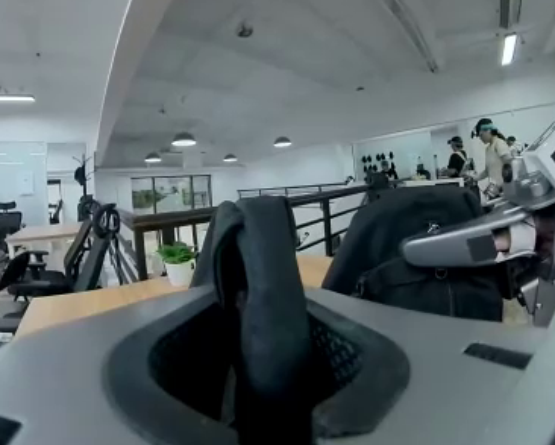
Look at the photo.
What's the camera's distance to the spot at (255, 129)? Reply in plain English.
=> As far as I can tell, the spot at (255, 129) is 20.9ft from the camera.
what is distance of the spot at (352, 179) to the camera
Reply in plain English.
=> Seen from the camera, the spot at (352, 179) lies at a depth of 20.5ft.
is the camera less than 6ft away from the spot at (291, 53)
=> No.
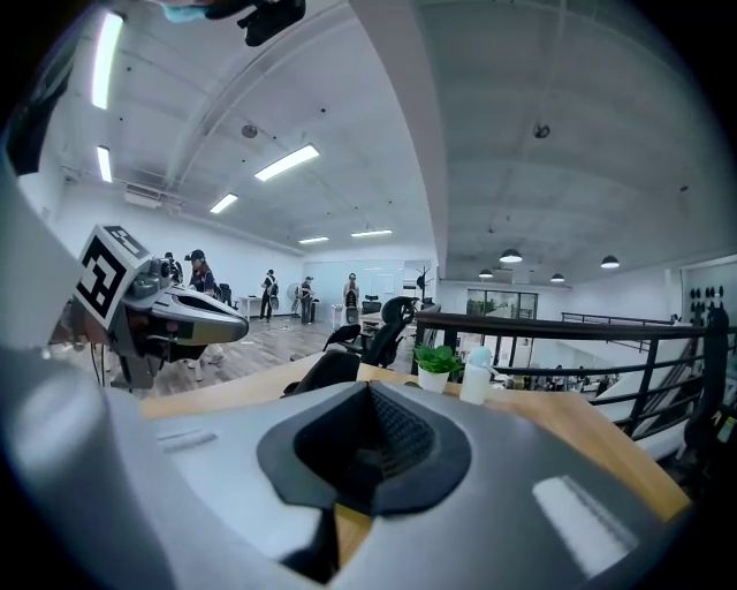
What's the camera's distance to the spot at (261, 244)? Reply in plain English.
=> As far as I can tell, the spot at (261, 244) is 18.3ft from the camera.
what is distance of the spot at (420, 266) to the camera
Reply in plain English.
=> Seen from the camera, the spot at (420, 266) lies at a depth of 18.0ft.
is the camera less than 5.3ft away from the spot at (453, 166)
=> No.
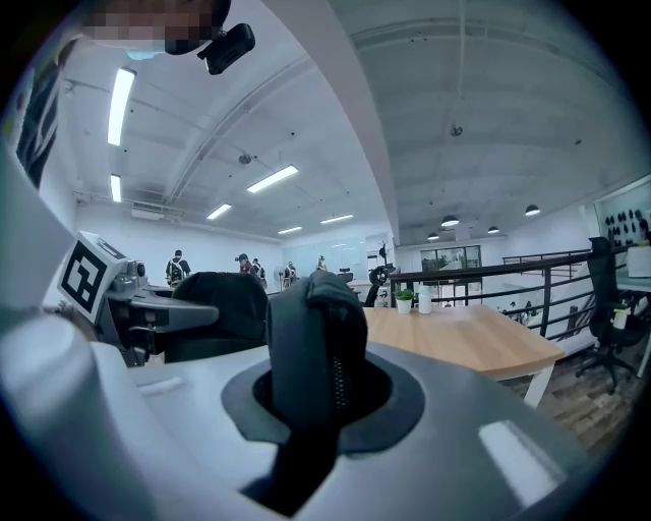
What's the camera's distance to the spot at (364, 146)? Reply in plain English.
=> As far as I can tell, the spot at (364, 146) is 4.0ft from the camera.
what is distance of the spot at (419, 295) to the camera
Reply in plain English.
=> Seen from the camera, the spot at (419, 295) lies at a depth of 3.1ft.
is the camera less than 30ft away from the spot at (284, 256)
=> Yes.
